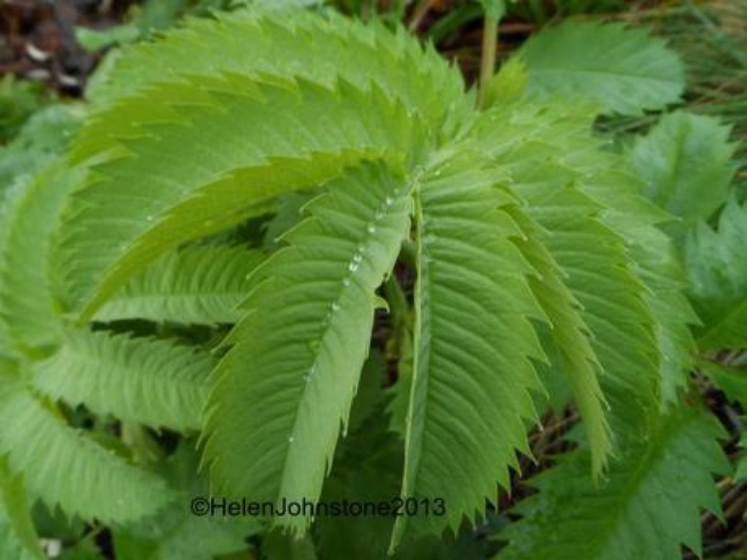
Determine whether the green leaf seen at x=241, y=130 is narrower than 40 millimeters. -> no
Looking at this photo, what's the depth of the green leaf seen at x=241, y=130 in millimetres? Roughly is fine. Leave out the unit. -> 492
